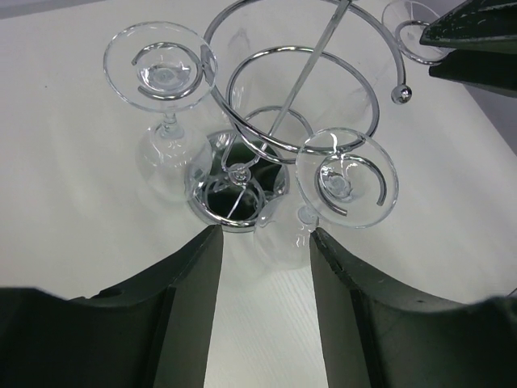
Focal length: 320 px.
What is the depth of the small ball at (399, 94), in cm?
20.8
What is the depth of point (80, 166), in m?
0.401
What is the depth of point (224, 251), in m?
0.408
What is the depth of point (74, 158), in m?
0.402
